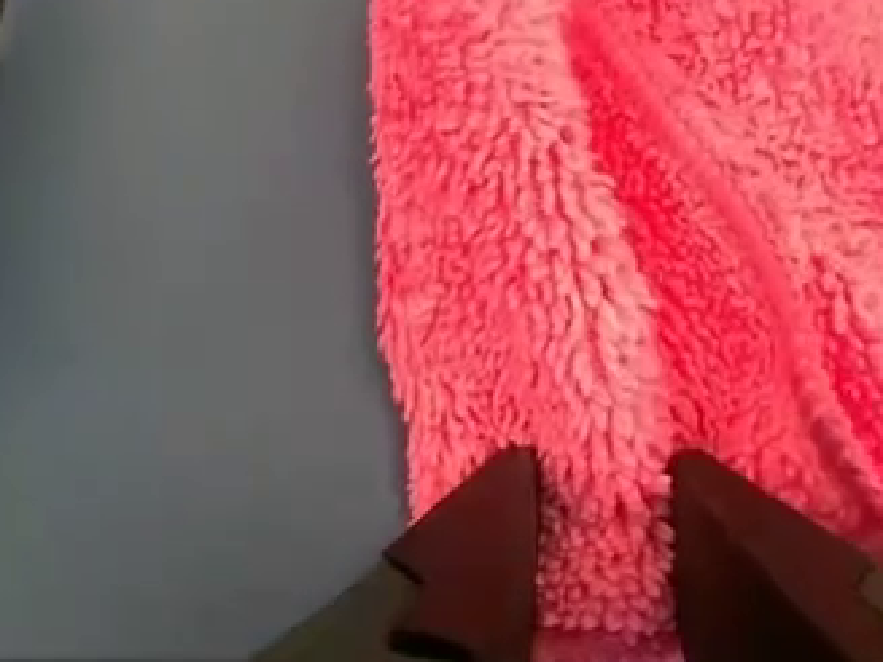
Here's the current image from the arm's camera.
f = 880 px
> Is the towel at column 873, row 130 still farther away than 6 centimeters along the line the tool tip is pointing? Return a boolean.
false
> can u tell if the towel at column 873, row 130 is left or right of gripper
Right.
